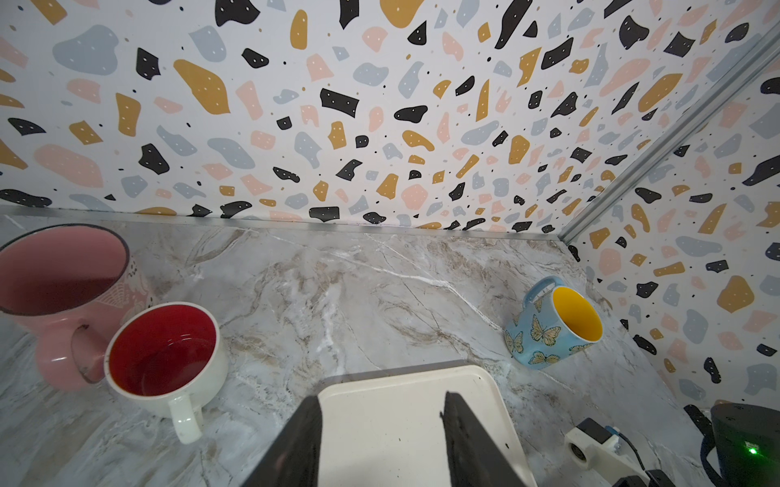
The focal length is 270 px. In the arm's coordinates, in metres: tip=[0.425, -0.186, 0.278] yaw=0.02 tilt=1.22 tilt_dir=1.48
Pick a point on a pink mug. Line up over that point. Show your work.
Pink mug: pixel (74, 288)
Where the gripper would land: (308, 480)
Error right in the image ≈ -0.257 m
Error up in the image ≈ 0.131 m
Image right, in the arm's axes = (cos(yaw), sin(yaw)) = (cos(0.02), sin(0.02)) = (1.000, 0.020)
Image up, in the arm's axes = (-sin(yaw), cos(yaw)) = (-0.020, 1.000)
Move = error right × image right + error up × image up = -0.257 × (1.000, 0.020) + 0.131 × (-0.020, 1.000) = (-0.260, 0.126) m
New position = tip + move = (0.425, -0.186) + (-0.260, 0.126) = (0.165, -0.060) m
Length of the move = √((-0.260)² + 0.126²) = 0.289 m
Lined up before the move (within 0.02 m)? 0.289 ≥ 0.02, so no
